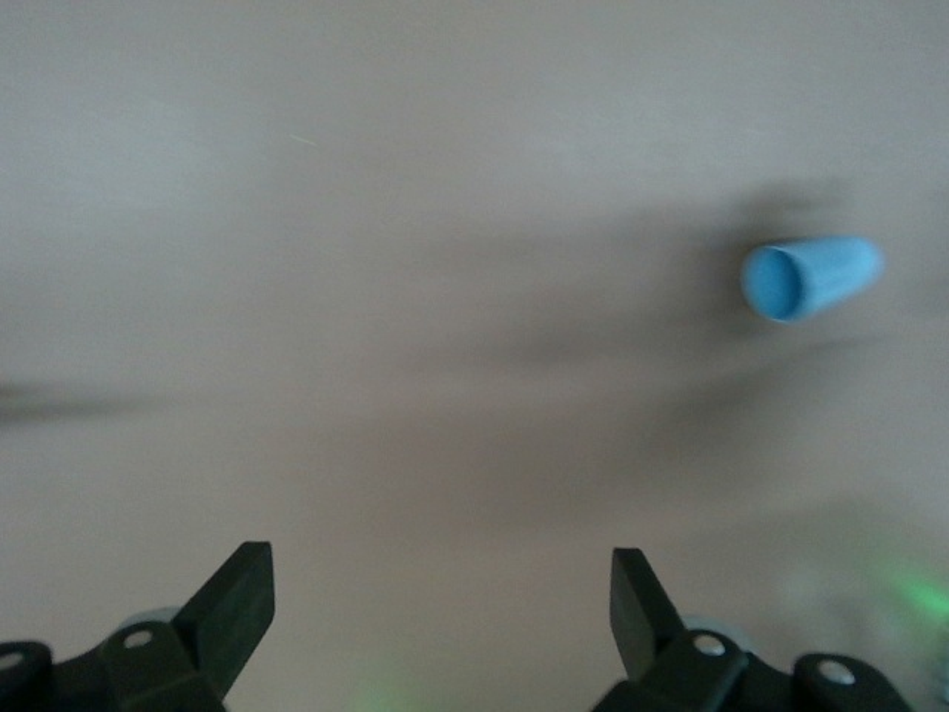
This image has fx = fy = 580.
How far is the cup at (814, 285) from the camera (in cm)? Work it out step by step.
Real size ≈ 7.4 cm
Edges: (808, 238), (818, 312)
Size in pixels = sqrt((818 - 808)^2 + (312 - 238)^2) = 75 px
Distance = focal length * real size / size in pixels = 580 * 7.4 / 75 = 57.2 cm
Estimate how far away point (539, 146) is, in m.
0.520
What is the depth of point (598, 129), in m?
0.530
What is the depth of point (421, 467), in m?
0.575
